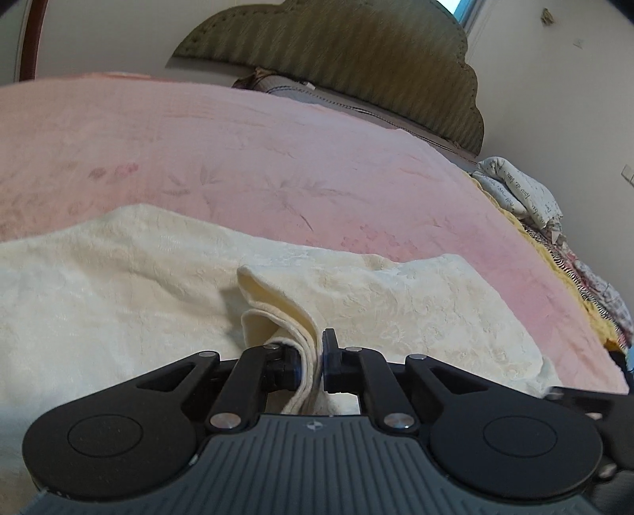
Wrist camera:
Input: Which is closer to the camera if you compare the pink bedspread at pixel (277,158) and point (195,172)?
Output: Point (195,172).
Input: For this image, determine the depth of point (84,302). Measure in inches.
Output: 4.7 inches.
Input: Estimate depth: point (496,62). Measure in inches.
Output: 55.4 inches.
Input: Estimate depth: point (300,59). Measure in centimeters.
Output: 113.9 centimeters.
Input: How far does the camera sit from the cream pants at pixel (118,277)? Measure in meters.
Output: 0.136 meters.
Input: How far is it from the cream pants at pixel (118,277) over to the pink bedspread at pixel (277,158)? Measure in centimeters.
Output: 26.0 centimeters.
